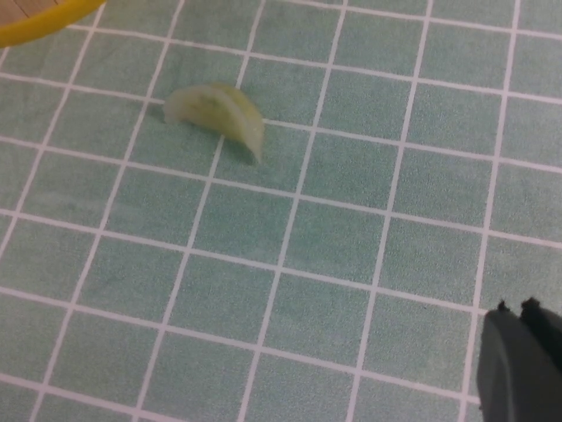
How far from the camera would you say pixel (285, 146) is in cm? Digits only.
29.6
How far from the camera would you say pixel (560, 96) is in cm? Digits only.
28.7
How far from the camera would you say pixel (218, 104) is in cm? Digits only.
29.1
